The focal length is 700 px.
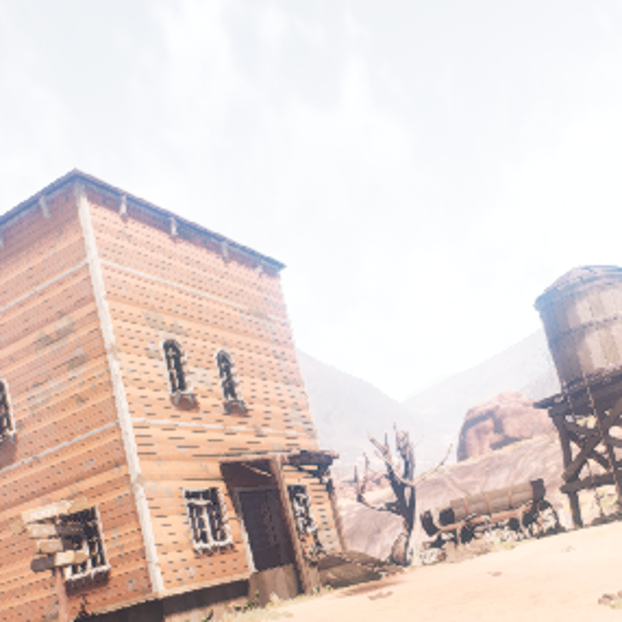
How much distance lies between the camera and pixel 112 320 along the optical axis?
57.8ft

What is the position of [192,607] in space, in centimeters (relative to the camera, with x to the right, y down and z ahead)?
(-278, 696, 1578)

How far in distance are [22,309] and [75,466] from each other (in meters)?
4.38

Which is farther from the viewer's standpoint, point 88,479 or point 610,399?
point 610,399

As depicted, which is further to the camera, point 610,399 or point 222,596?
point 610,399

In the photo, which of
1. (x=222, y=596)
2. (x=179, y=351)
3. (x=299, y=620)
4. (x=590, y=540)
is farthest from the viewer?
(x=179, y=351)

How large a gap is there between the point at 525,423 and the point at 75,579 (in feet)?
125

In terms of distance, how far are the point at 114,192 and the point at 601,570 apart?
14.9 m

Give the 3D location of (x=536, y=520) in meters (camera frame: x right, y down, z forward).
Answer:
(5.93, 5.55, 17.14)

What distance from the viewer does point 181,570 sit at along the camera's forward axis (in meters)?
15.9

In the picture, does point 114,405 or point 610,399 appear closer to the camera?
point 114,405

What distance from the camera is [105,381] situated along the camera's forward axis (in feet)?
56.1

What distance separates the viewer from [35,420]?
1815cm

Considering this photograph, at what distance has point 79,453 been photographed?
56.2 feet

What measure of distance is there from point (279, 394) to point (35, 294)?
7254mm

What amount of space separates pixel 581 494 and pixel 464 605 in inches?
713

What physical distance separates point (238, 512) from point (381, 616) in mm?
8477

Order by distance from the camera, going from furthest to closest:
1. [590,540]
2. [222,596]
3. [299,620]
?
[222,596]
[590,540]
[299,620]

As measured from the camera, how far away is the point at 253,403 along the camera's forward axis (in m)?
20.9

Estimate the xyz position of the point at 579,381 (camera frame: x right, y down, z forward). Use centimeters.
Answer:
(685, 181, 1699)

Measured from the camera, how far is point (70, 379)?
58.2 feet

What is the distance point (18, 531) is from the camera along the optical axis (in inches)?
582

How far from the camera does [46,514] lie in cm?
1456
